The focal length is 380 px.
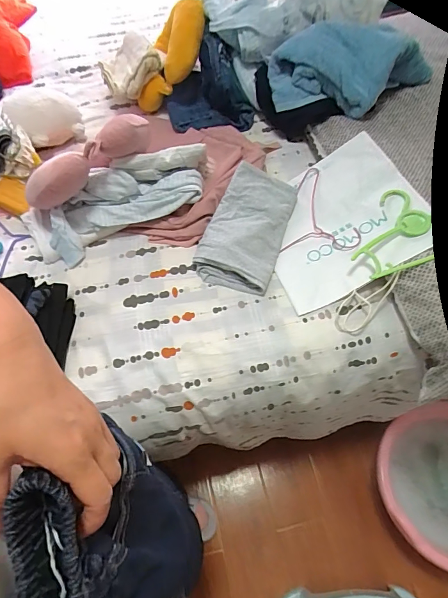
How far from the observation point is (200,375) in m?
0.68

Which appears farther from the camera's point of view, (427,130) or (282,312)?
(427,130)

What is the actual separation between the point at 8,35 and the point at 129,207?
2.571 feet

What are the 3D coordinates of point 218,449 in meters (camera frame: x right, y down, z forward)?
(-0.015, 0.412, 1.052)

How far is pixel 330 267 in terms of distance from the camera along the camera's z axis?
0.78 m

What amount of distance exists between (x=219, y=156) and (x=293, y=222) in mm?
258

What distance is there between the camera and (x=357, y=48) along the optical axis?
971mm

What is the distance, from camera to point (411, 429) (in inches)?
42.21

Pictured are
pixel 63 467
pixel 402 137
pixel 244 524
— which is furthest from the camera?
pixel 244 524

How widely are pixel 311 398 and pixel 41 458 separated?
0.59m

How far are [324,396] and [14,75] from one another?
131.1cm

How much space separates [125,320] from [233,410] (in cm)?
26.4

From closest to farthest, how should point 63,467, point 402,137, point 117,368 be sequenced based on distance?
point 63,467 < point 117,368 < point 402,137

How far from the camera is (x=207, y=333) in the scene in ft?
2.34

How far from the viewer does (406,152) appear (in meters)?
0.87

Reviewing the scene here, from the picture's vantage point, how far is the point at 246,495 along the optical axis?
1.12 m

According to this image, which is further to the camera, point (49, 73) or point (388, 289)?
point (49, 73)

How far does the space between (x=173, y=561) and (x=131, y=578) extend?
0.07 metres

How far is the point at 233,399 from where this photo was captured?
2.261 feet

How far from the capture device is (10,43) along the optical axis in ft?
3.69

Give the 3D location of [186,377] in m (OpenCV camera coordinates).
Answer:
(-0.067, 0.139, 0.680)

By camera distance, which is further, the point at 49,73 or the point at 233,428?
the point at 49,73

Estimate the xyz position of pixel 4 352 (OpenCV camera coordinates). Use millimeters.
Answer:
(-130, 32, 227)
